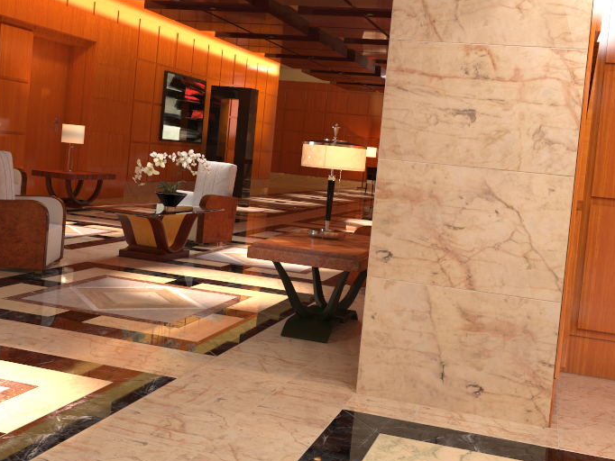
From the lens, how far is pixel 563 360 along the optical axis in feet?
12.6

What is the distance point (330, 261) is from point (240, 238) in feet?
18.2

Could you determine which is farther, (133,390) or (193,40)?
(193,40)

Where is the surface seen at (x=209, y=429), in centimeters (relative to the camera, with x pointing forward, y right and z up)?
(343, -41, -84)

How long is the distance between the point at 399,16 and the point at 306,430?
2023mm

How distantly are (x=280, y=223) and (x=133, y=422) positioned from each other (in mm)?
9397

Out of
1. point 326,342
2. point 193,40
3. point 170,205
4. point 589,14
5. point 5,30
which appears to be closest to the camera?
point 589,14

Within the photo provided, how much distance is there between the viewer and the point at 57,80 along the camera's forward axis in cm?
1350

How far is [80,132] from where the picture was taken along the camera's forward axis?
12.2 m

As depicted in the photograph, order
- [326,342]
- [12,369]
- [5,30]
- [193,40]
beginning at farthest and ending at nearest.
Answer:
[193,40], [5,30], [326,342], [12,369]

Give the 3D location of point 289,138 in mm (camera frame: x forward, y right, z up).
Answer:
(29884, -695, 3479)

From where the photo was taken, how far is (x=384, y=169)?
157 inches

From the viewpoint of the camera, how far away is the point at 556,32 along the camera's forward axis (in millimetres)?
3707

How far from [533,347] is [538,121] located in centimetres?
108

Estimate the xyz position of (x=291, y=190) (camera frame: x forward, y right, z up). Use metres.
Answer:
(23.18, -0.46, 1.17)

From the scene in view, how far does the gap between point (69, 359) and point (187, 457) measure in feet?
4.60

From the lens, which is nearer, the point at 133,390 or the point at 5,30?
the point at 133,390

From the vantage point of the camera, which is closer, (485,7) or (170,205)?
(485,7)

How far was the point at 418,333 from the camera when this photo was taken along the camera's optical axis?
400 cm

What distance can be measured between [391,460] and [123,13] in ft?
42.2

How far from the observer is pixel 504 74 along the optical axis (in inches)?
149

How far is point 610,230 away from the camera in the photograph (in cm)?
476

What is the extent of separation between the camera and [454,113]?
3872mm
